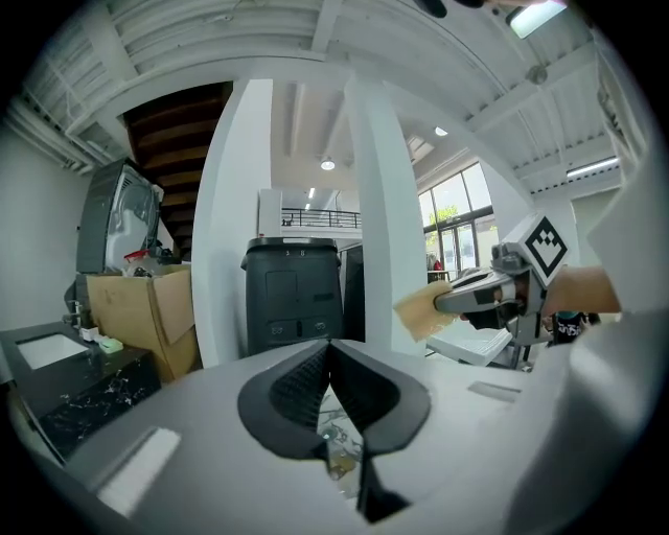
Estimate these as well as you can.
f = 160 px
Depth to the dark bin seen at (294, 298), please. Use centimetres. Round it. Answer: Approx. 80 centimetres
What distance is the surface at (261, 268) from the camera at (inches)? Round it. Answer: Approx. 30 inches
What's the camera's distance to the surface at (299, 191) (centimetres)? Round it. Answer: Approx. 558 centimetres
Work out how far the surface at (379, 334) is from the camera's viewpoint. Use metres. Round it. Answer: Approx. 0.67 metres
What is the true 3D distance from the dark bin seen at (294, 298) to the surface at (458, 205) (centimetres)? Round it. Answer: Approx. 679 centimetres
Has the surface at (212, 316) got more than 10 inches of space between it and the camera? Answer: Yes
